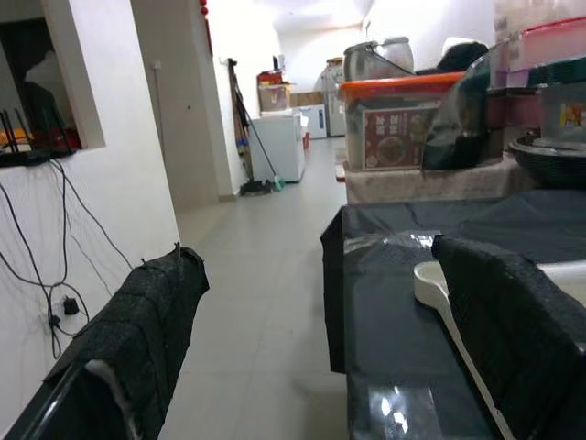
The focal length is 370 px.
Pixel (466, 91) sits 103.2cm from the camera.
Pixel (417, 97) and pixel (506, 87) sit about 25.8cm from each other.
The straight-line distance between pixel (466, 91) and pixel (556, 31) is 24.5cm.
